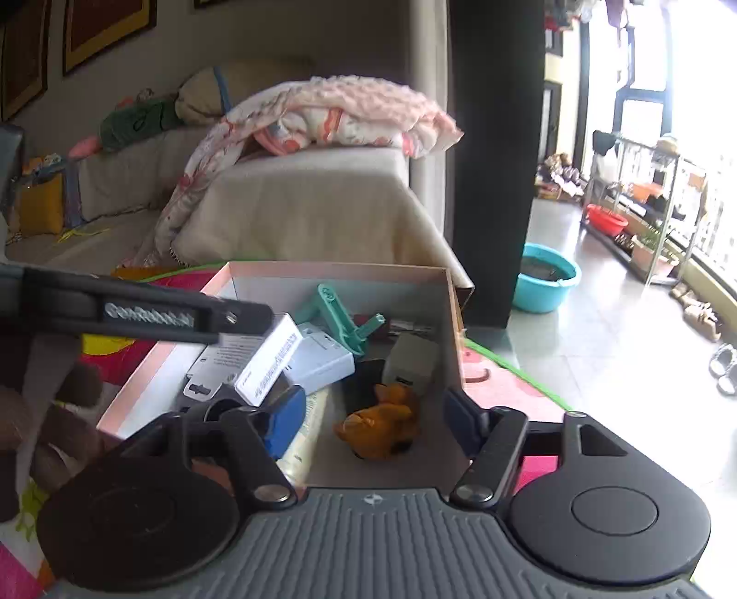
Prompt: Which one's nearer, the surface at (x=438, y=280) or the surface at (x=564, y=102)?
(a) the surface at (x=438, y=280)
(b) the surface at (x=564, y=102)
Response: (a) the surface at (x=438, y=280)

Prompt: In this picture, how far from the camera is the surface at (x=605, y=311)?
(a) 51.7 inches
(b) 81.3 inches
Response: (a) 51.7 inches

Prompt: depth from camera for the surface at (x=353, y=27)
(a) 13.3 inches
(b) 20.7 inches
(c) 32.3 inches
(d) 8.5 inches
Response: (c) 32.3 inches

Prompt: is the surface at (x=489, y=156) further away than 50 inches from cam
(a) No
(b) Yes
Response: (a) No

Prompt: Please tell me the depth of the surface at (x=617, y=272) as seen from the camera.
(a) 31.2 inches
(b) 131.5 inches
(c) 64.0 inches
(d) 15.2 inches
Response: (c) 64.0 inches

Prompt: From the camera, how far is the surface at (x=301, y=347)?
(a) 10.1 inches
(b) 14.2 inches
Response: (a) 10.1 inches

